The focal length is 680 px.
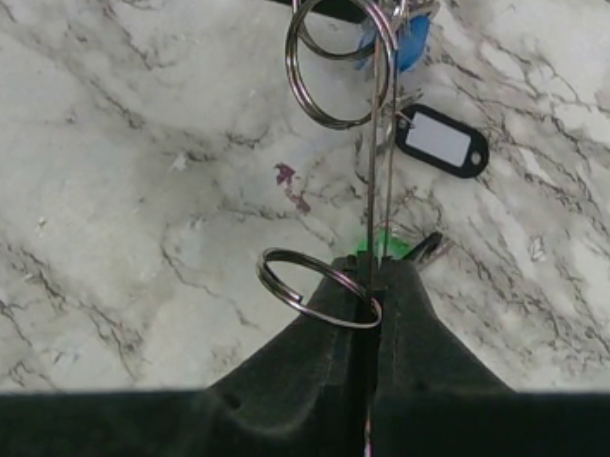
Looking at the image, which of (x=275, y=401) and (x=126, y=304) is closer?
(x=275, y=401)

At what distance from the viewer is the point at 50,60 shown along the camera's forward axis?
31.5 cm

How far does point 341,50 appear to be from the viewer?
11.74 inches

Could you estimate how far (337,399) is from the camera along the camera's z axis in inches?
3.00

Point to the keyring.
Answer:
[370,191]

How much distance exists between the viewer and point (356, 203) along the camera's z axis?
29.6 cm

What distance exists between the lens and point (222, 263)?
0.301 metres

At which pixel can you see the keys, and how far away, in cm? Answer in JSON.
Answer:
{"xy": [440, 140], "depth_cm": 29.2}

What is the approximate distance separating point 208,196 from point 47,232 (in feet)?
0.234

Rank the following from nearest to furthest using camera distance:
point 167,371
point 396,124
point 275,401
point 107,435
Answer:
point 107,435, point 275,401, point 396,124, point 167,371

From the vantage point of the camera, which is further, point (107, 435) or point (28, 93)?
point (28, 93)

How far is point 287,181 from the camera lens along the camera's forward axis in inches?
11.81

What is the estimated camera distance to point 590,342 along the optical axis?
0.281 m

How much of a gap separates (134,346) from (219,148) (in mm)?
92

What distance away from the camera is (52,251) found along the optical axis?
310 millimetres

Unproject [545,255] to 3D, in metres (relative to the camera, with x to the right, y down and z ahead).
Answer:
(0.105, 0.012, 0.286)

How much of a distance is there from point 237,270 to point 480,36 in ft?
0.492

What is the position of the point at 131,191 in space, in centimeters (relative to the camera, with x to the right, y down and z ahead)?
(-7.5, -1.7, 30.8)

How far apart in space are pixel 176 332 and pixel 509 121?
0.172 m
